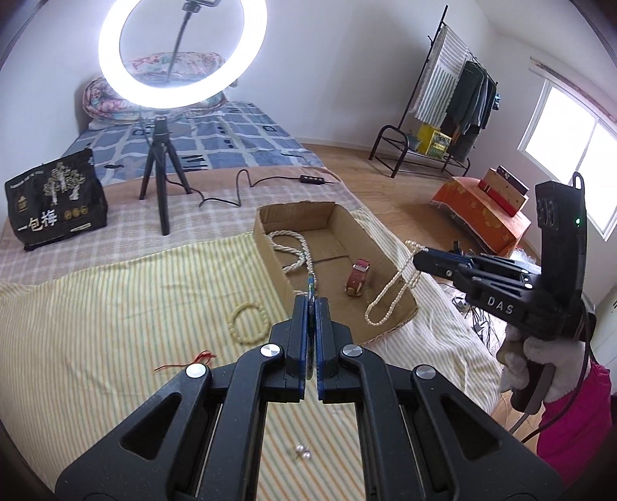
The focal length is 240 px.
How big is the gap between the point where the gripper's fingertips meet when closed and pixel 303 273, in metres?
0.246

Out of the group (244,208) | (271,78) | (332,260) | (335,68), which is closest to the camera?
(332,260)

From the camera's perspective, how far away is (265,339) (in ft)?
0.926

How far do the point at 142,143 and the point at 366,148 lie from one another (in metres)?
2.018

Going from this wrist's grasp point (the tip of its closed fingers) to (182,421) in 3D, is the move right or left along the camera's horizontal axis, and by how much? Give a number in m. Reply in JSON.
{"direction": "left", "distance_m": 0.030}

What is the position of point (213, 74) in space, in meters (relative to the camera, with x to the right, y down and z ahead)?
(-0.146, -0.255, 0.270)

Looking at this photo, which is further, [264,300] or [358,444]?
[264,300]

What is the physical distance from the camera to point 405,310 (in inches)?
13.17

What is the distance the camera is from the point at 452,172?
2729 mm

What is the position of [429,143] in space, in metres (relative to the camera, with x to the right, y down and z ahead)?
(1.093, -0.918, 1.841)

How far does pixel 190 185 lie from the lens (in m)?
0.480

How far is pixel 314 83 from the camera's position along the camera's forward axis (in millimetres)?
1485

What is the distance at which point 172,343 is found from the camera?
237mm

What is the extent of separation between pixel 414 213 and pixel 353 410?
1.427 metres

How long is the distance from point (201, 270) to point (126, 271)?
128 millimetres

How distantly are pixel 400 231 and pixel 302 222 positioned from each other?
93.6 centimetres

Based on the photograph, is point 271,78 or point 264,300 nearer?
point 264,300

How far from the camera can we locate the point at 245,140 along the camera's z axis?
0.792 metres

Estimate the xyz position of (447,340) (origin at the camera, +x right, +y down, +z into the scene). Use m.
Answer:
(0.248, 0.174, 0.350)

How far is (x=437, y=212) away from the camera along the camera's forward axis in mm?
1595

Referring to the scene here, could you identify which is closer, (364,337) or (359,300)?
(364,337)

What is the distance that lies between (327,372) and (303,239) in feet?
1.171

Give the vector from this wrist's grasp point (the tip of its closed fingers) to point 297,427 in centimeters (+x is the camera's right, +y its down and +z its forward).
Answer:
(-1.4, 17.3, 7.8)

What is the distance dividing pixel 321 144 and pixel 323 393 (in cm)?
207.9

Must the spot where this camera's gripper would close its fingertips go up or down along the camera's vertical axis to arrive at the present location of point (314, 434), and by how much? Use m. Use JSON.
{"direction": "down", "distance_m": 0.182}

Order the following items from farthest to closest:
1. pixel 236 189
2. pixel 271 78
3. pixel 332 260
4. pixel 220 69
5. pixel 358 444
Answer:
1. pixel 271 78
2. pixel 236 189
3. pixel 332 260
4. pixel 220 69
5. pixel 358 444

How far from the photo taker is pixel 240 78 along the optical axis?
1241 mm
